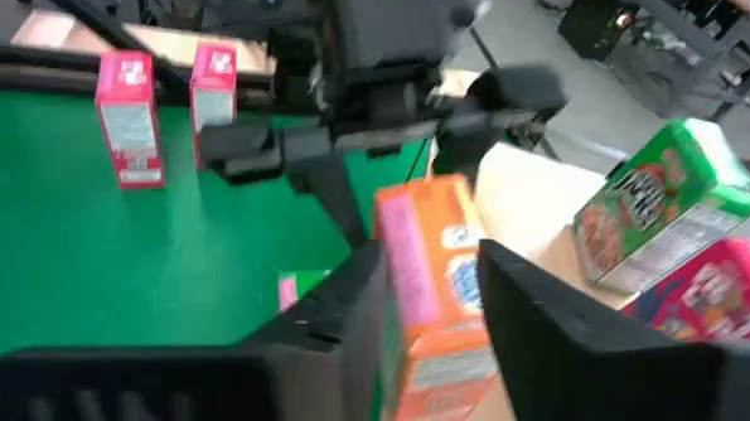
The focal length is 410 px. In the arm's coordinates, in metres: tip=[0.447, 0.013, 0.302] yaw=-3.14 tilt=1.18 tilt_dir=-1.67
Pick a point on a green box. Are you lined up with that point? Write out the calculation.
Green box: at (678, 196)
Spot straight below the gripper: (404, 327)
Offset right in the picture: about 0.189 m
Offset up in the picture: about 0.125 m
Picture right, in the arm's axes = (cos(yaw), sin(yaw)) = (cos(-3.14), sin(-3.14)) = (-1.000, -0.002)
Picture up, in the arm's axes = (-sin(yaw), cos(yaw)) = (0.002, -1.000)
Move = offset right * picture right + offset up * picture up = 0.189 * (-1.000, -0.002) + 0.125 * (0.002, -1.000) = (-0.189, -0.125) m
New position = tip + move = (0.447, 0.013) + (-0.189, -0.125) = (0.258, -0.112) m
Distance to move = sqrt((-0.189)^2 + (-0.125)^2) = 0.227 m
Lined up (within 0.02 m)? 0.227 >= 0.02, so no
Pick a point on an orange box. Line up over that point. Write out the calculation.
Orange box: at (438, 366)
Spot straight below the gripper: (404, 327)
Offset right in the picture: about 0.014 m
Offset up in the picture: about -0.007 m
Picture right, in the arm's axes = (cos(yaw), sin(yaw)) = (cos(-3.14), sin(-3.14)) = (-1.000, -0.002)
Picture up, in the arm's axes = (-sin(yaw), cos(yaw)) = (0.002, -1.000)
Move = offset right * picture right + offset up * picture up = 0.014 * (-1.000, -0.002) + (-0.007) * (0.002, -1.000) = (-0.014, 0.007) m
New position = tip + move = (0.447, 0.013) + (-0.014, 0.007) = (0.433, 0.020) m
Distance to move = sqrt((-0.014)^2 + 0.007^2) = 0.016 m
Lined up to begin with (within 0.02 m)? 0.016 < 0.02, so yes
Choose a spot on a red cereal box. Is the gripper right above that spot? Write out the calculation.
Red cereal box: at (214, 76)
Spot straight below the gripper: (404, 327)
Offset right in the picture: about -0.166 m
Offset up in the picture: about 0.304 m
Picture right, in the arm's axes = (cos(yaw), sin(yaw)) = (cos(-3.14), sin(-3.14)) = (-1.000, -0.002)
Picture up, in the arm's axes = (-sin(yaw), cos(yaw)) = (0.002, -1.000)
Move = offset right * picture right + offset up * picture up = -0.166 * (-1.000, -0.002) + 0.304 * (0.002, -1.000) = (0.167, -0.304) m
New position = tip + move = (0.447, 0.013) + (0.167, -0.304) = (0.614, -0.291) m
Distance to move = sqrt(0.167^2 + (-0.304)^2) = 0.347 m
Lined up (within 0.02 m)? 0.347 >= 0.02, so no
